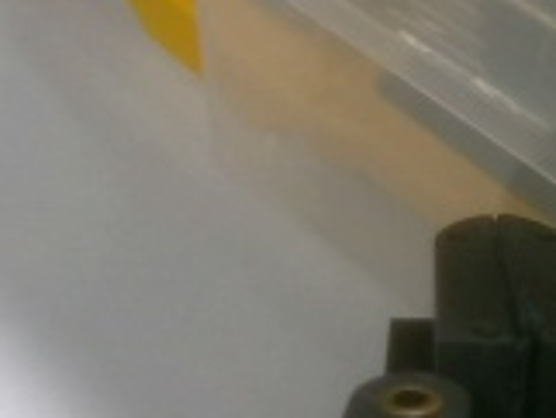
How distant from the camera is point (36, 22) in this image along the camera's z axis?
232 mm

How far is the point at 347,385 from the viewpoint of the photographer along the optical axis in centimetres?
16.2

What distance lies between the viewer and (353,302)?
17.4 cm

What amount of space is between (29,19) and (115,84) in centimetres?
3.7

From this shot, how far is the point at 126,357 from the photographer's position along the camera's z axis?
0.549 ft

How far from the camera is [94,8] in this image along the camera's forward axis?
23.6 centimetres

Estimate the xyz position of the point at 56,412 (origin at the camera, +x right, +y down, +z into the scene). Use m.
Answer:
(-0.043, 0.041, 0.160)

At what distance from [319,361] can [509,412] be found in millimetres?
95

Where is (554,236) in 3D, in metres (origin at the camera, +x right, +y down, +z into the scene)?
(0.034, 0.003, 0.089)

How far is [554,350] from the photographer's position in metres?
0.070

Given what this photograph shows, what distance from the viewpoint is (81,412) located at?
16.0 centimetres

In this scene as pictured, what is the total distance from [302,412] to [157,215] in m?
0.062

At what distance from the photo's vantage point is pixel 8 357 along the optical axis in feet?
0.551

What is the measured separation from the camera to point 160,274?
180 mm

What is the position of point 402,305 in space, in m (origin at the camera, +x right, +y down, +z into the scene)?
(0.030, 0.023, 0.174)

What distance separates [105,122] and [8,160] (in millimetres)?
25
